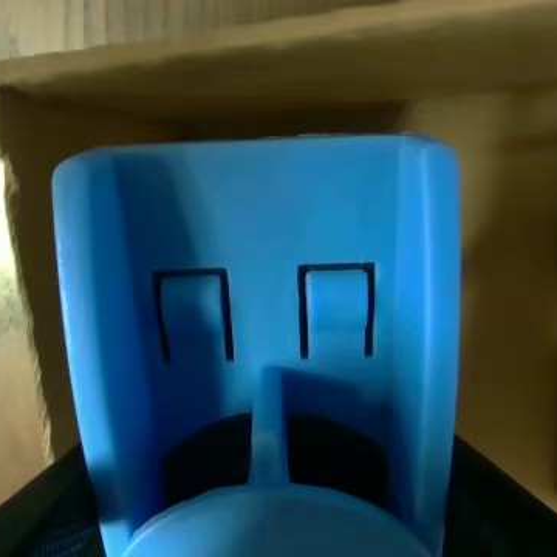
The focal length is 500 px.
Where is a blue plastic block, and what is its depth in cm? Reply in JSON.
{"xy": [259, 254], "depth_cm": 8.1}
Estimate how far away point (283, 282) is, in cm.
8.2
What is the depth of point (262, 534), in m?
0.064
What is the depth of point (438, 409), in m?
0.070
